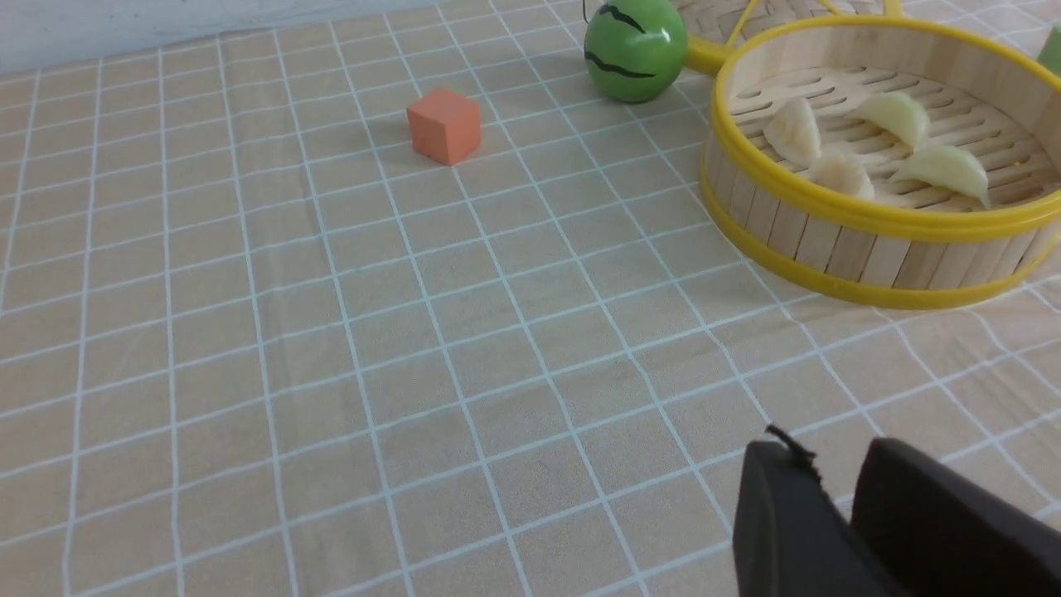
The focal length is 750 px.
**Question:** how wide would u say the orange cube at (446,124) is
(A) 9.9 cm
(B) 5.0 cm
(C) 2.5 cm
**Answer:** B

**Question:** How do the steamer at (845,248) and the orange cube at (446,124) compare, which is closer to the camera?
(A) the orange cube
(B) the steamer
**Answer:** B

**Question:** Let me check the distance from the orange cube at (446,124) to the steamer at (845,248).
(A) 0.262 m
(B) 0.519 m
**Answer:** A

